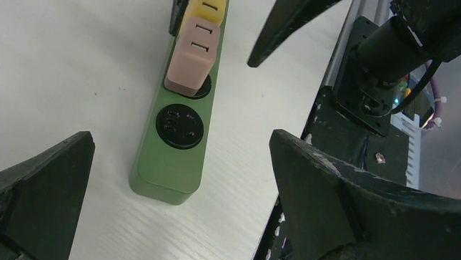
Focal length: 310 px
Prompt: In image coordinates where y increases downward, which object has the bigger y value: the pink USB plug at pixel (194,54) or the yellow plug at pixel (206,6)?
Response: The pink USB plug.

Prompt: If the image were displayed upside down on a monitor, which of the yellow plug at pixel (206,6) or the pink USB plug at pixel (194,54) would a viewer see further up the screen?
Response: The pink USB plug.

